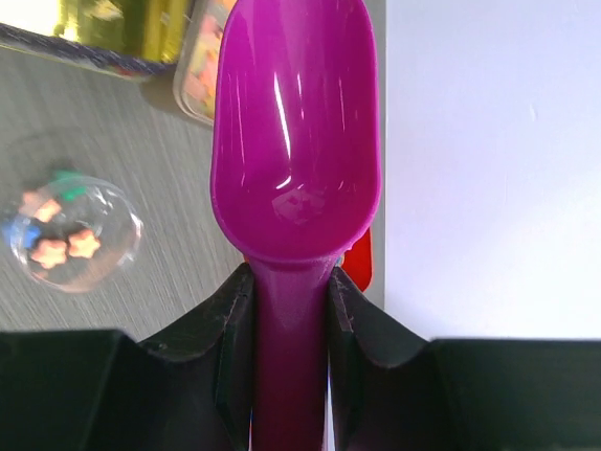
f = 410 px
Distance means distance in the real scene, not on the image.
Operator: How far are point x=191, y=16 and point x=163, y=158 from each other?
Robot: Looks like 12.5 cm.
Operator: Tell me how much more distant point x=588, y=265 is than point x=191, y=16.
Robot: by 22.6 cm
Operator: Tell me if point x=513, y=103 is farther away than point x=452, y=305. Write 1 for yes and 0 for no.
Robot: 0
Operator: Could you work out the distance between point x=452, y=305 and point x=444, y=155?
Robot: Looks like 28.4 cm.
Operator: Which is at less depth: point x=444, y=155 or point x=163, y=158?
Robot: It's point x=163, y=158.
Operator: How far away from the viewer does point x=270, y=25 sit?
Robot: Looks like 11.8 cm.
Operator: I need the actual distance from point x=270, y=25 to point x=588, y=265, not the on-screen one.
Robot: I'd say 59.2 cm.
